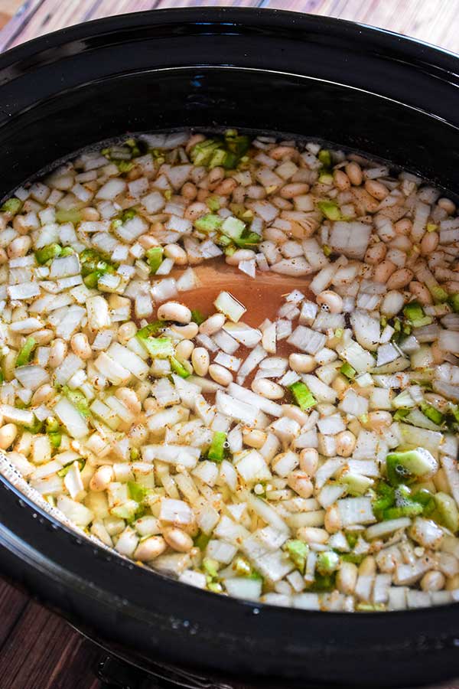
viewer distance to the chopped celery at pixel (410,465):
47.3 cm
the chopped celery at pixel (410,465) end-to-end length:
2.1 cm
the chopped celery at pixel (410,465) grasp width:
1.2 cm
